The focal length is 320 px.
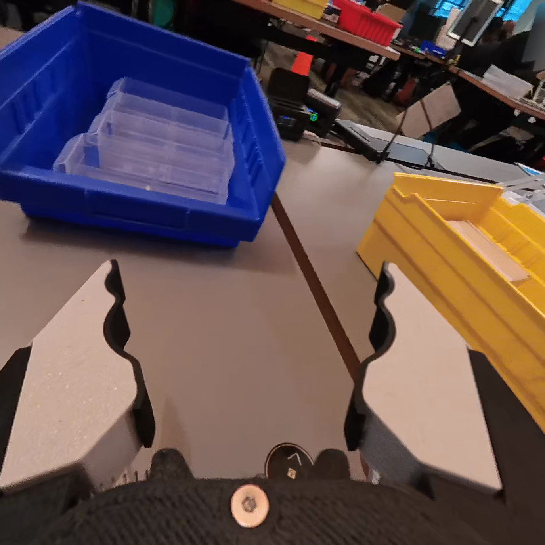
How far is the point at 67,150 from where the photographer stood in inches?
10.81

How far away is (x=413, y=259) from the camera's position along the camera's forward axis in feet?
1.104

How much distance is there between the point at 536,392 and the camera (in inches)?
9.89

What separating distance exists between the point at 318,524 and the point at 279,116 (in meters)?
0.593

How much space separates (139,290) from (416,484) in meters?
0.230

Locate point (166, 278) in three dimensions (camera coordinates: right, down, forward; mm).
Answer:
(-91, 6, 265)

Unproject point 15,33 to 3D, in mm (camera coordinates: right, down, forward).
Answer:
(-414, -383, 497)

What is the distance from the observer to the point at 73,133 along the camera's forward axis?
1.165 ft

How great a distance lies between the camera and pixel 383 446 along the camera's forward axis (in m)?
0.067

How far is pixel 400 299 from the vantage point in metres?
0.105

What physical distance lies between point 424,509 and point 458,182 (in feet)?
1.409

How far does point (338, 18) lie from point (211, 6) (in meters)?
0.732

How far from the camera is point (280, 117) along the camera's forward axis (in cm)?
55.9

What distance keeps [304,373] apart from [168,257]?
0.154 m

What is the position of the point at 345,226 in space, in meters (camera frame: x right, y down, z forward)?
(0.097, -0.062, 0.445)

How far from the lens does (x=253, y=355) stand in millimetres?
243

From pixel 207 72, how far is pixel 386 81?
4978 mm

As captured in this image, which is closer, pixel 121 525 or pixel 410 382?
pixel 121 525

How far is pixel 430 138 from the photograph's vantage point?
10.313 feet
